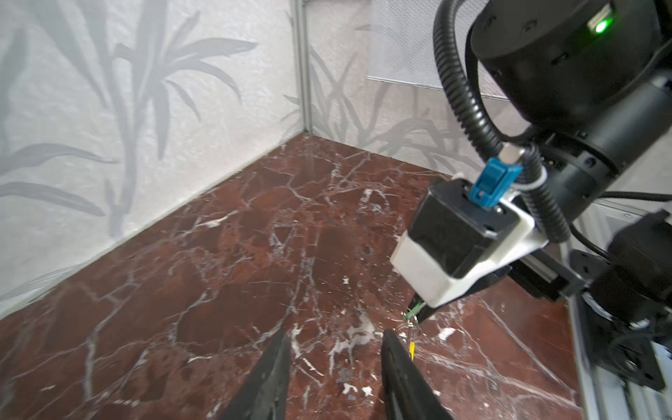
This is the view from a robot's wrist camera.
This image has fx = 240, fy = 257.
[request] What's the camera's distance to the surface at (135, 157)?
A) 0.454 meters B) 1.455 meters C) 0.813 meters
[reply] A)
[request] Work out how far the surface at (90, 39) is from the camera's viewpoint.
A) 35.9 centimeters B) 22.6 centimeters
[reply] A)
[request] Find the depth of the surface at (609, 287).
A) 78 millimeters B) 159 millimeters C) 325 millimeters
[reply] C)
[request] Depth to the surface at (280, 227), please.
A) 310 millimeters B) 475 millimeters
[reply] B)
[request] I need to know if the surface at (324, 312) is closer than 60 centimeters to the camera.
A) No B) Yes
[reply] B)
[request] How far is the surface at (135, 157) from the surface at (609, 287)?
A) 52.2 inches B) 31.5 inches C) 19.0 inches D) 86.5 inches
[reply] B)
